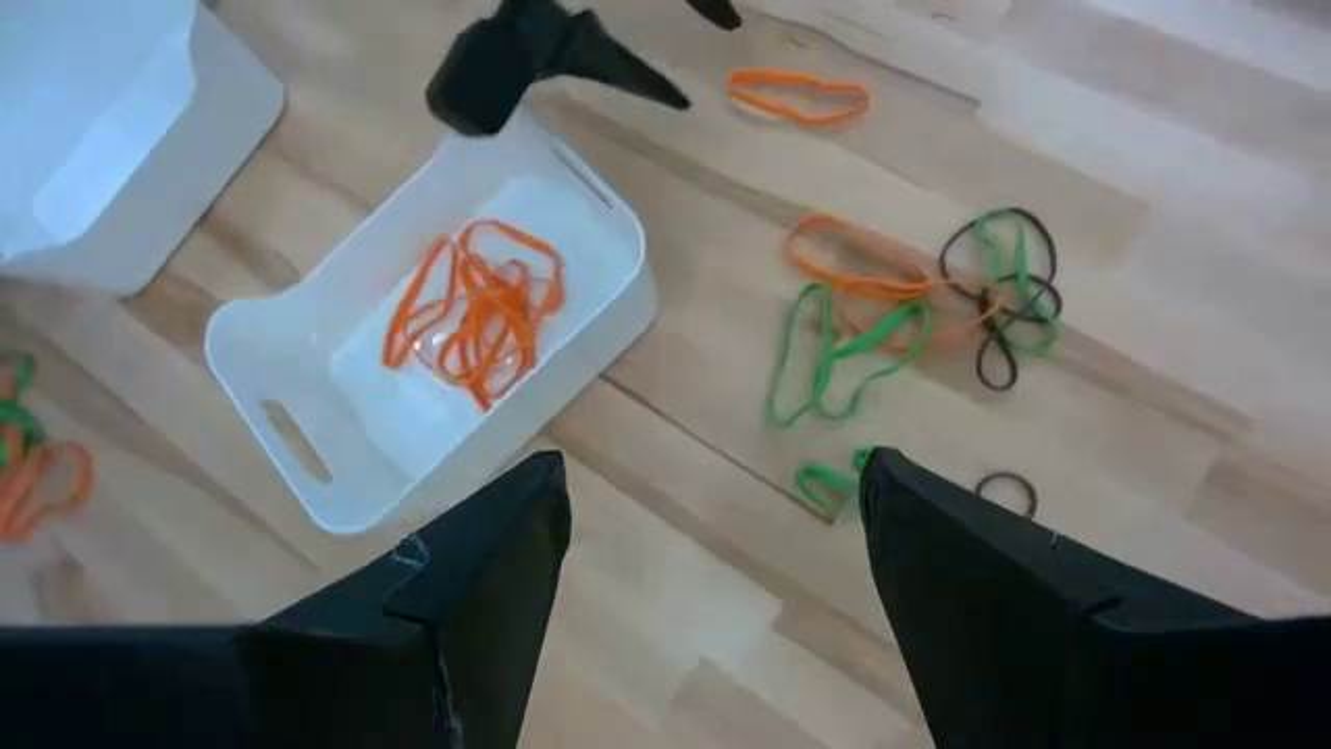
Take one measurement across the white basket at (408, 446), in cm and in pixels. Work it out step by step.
Actual size ≈ 14.9 cm
Edges: (366, 222), (527, 438)
Size in the image = √((527 − 366)² + (438 − 222)²) = 269 px
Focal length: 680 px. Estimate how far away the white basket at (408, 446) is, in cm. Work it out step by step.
Depth = focal length × actual size / size in the image = 680 × 14.9 / 269 = 37.7 cm
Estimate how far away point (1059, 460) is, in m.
0.32
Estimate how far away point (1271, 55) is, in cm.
33.5
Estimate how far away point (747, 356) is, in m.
0.36
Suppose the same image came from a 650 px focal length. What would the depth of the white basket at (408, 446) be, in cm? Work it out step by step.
Depth = focal length × actual size / size in the image = 650 × 14.9 / 269 = 36.0 cm
